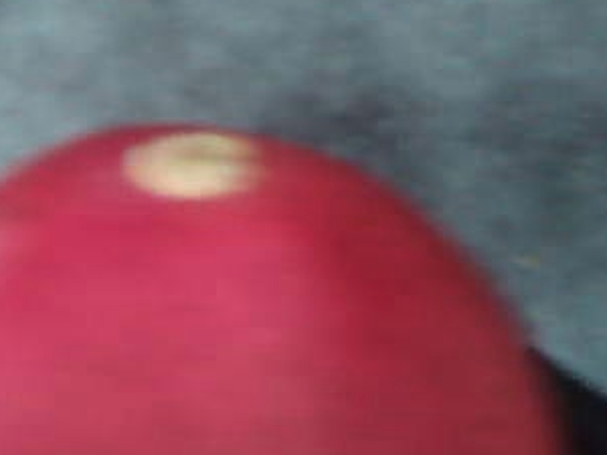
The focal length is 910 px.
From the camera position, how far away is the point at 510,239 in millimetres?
128

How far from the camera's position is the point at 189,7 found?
125mm

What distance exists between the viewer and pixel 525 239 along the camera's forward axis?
0.128 meters

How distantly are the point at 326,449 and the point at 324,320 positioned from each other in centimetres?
1.0

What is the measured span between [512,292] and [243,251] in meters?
0.062

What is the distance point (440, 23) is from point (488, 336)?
50mm

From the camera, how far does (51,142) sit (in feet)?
0.446

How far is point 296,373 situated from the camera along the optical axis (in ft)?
0.241

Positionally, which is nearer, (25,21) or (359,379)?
(359,379)

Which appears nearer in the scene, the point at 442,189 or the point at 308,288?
the point at 308,288

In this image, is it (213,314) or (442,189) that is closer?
(213,314)

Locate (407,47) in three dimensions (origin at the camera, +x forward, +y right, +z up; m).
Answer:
(0.122, 0.014, 0.024)

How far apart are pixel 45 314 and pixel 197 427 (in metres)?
0.016

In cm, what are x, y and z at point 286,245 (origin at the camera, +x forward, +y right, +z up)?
(7.9, -0.1, -0.2)

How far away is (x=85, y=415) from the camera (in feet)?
0.232

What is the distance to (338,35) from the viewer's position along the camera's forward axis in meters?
0.123

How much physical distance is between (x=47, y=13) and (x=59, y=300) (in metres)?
0.068

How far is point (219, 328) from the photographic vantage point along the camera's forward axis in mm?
74

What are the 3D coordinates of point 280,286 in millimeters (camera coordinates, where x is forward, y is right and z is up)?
(77, -2, -5)

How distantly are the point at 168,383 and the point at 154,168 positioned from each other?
0.023m

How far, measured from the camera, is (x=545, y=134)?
0.123 m
